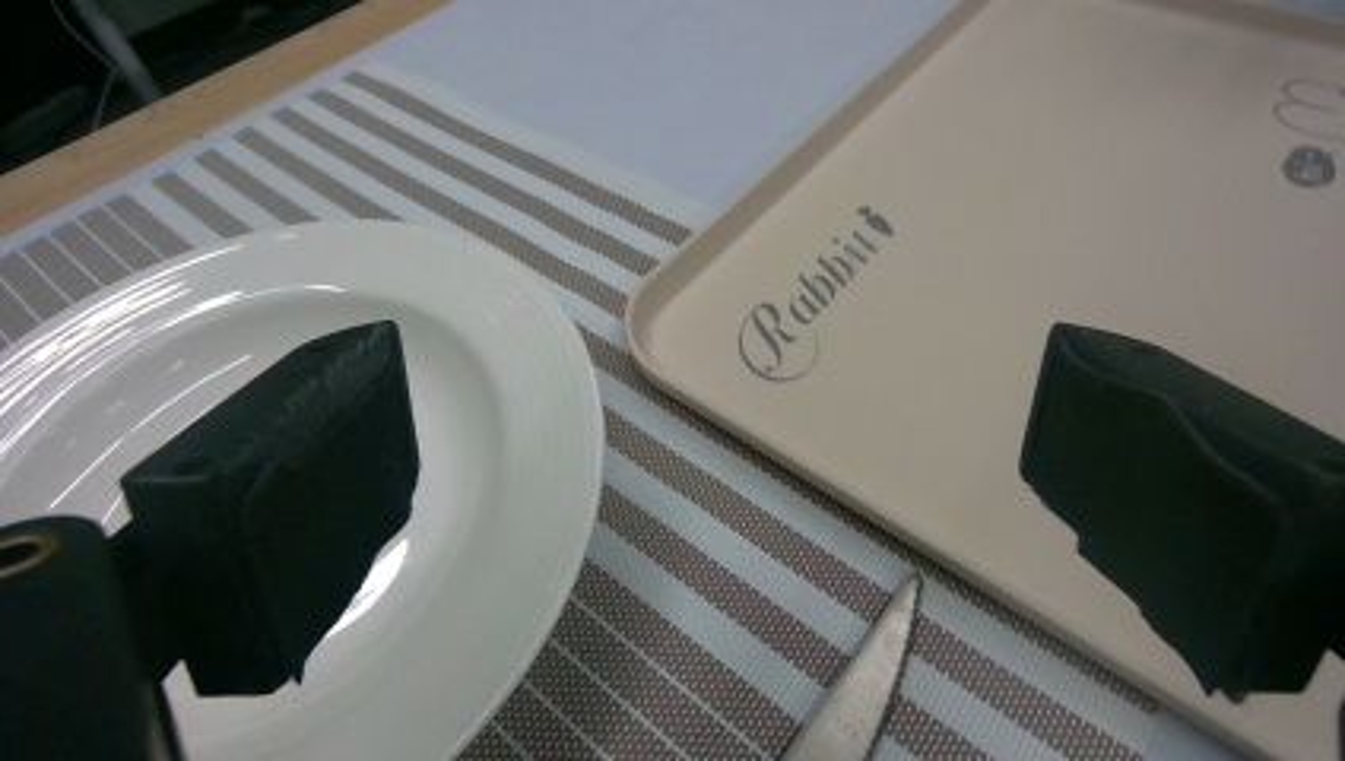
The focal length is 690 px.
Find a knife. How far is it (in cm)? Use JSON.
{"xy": [877, 667], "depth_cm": 18.4}
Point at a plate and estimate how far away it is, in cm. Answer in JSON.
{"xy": [131, 363], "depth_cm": 23.5}
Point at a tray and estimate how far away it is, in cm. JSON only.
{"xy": [1070, 172], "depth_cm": 30.5}
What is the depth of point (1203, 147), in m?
0.311
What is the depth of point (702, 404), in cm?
22.9
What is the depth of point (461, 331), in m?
0.229
